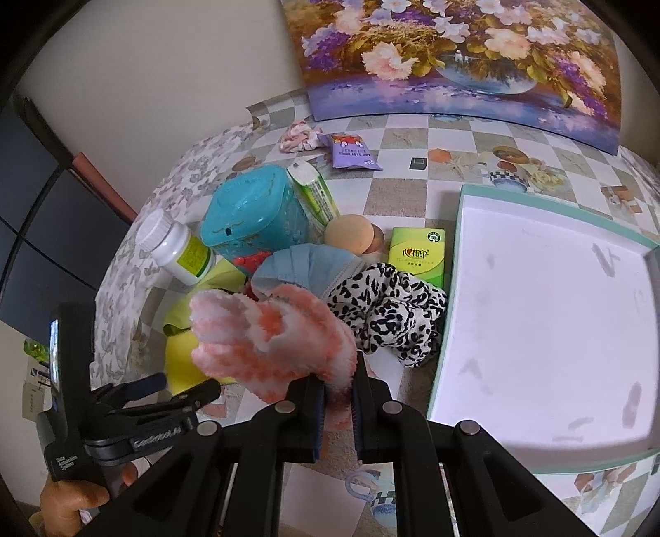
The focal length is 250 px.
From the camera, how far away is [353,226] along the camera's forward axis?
0.242 meters

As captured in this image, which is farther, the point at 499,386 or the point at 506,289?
the point at 506,289

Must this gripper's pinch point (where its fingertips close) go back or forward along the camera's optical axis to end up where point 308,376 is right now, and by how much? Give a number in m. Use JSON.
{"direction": "back", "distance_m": 0.030}

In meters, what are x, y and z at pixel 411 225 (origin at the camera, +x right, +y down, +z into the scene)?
(0.076, -0.065, 0.236)

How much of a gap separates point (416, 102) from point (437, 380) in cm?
40.2

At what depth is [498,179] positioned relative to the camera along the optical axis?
8.97 inches

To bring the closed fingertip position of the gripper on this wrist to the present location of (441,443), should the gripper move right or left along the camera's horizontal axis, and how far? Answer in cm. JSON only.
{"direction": "right", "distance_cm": 3.2}

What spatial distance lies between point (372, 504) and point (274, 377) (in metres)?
0.139

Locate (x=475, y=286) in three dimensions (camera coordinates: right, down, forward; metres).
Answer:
(0.118, -0.004, 0.188)

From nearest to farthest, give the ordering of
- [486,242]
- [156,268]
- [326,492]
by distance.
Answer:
1. [326,492]
2. [486,242]
3. [156,268]

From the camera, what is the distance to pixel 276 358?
3.99 inches

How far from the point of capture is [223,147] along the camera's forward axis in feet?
1.587

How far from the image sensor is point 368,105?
1.123 feet

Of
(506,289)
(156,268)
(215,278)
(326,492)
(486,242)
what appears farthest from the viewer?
(156,268)

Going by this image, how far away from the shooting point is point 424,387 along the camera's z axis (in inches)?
6.76

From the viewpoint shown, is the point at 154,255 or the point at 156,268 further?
the point at 156,268

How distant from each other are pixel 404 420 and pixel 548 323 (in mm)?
177

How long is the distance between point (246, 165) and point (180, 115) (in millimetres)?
460

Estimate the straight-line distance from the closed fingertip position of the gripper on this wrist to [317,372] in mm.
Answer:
32

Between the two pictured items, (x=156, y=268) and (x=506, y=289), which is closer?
(x=506, y=289)

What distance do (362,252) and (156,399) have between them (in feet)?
0.992

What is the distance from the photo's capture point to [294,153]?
1.182 ft

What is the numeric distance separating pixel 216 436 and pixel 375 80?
1.525 feet

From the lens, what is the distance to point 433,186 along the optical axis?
0.250 meters

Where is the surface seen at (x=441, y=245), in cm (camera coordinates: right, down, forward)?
(8.8, -3.8, 19.3)

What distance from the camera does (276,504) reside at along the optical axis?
4.3cm

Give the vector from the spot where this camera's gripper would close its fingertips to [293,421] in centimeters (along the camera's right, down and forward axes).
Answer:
(-1.4, 0.5, -5.6)
